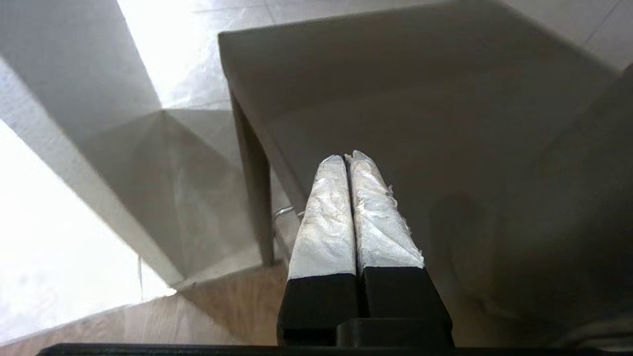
How far off is pixel <418, 159> from whoever took this picture? In cm, please. Reply in plain English.
=> 29.1 cm or so.
Camera distance of pixel <67, 85>? In cm, please. Reply in plain English.
=> The camera is 35.4 cm from pixel <67, 85>.
Determine whether pixel <223, 297> is located at a distance greater than 130 cm from the camera. (yes/no)
=> No.
Report the depth value at pixel <99, 108>. In cm, please. Reply in plain English.
=> Around 44.2 cm.
In this image, which is closer: pixel <258, 254> or pixel <28, 87>? Reply in plain English.
=> Pixel <28, 87>, by the look of it.
